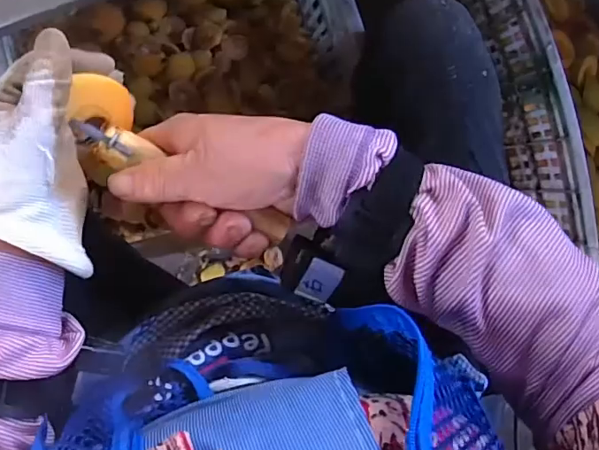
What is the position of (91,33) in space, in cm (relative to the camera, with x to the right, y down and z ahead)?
(-19.7, -20.5, 51.3)

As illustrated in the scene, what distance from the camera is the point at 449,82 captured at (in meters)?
0.333

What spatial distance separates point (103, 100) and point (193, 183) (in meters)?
0.076

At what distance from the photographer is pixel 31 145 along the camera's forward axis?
0.811 ft

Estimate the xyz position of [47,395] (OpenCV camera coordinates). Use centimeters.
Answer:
(-13.7, 9.4, 26.6)

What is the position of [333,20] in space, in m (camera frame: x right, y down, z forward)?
(0.049, -0.212, 0.545)

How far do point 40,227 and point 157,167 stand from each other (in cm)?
6.9

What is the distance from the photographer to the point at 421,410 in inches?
7.45

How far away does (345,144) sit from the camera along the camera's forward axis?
10.68 inches

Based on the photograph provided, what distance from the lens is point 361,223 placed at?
0.278m

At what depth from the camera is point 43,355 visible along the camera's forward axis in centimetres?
25.5

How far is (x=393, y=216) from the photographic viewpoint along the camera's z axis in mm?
275

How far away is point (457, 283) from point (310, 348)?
106mm

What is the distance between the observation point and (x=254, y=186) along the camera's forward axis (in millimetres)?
277

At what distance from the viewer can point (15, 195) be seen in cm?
25.5
